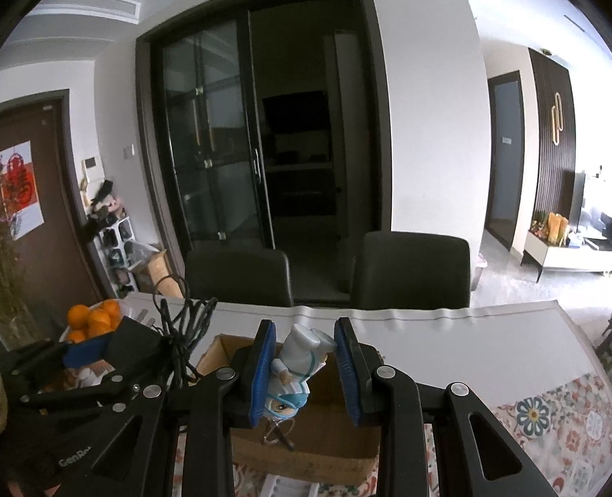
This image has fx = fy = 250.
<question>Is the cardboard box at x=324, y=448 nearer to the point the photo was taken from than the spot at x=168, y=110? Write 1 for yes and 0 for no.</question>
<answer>1</answer>
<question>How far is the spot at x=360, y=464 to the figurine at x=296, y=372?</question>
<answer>0.15 m</answer>
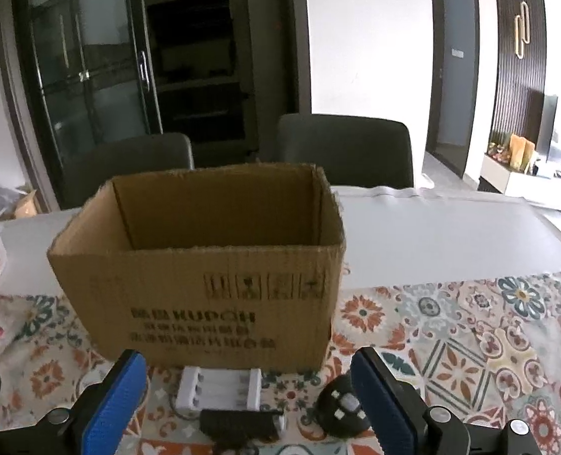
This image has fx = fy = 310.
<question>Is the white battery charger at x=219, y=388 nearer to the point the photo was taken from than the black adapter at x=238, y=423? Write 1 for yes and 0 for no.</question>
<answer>0</answer>
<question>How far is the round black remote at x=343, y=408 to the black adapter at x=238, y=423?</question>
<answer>0.09 m</answer>
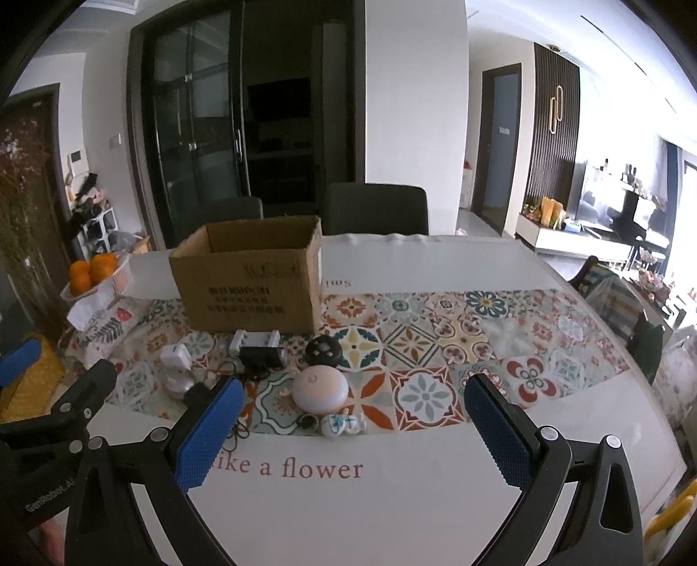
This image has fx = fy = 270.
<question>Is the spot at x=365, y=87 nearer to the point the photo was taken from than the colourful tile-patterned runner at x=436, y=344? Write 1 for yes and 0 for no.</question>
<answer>0</answer>
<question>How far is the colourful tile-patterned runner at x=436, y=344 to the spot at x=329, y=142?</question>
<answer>1.53 m</answer>
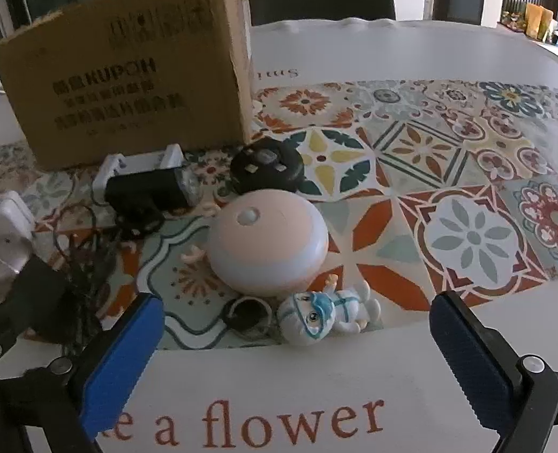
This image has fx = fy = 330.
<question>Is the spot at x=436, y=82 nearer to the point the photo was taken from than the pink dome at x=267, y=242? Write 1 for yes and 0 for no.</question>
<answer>0</answer>
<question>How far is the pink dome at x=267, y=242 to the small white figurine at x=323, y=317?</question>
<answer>0.05 m</answer>
